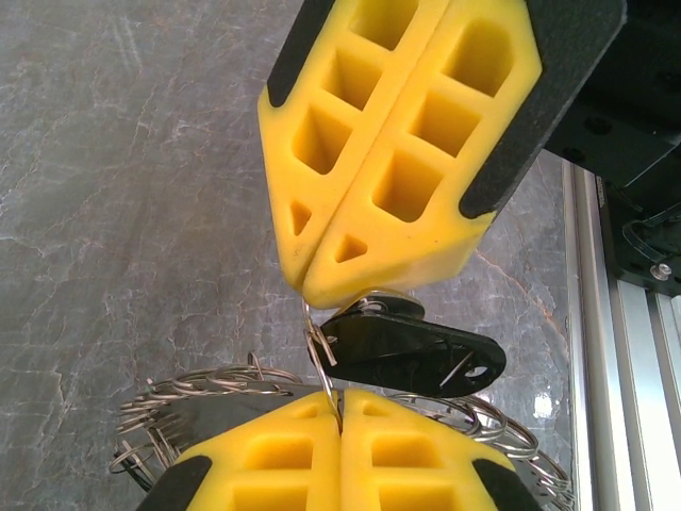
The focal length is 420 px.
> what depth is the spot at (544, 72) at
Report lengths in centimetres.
about 6.5 cm
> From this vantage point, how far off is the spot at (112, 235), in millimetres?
about 276 mm
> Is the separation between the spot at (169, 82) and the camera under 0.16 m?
no
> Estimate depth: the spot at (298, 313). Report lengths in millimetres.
about 264 mm
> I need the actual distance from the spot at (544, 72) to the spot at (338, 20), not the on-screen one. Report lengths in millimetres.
about 37 mm
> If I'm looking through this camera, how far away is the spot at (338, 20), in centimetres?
about 7.6 cm
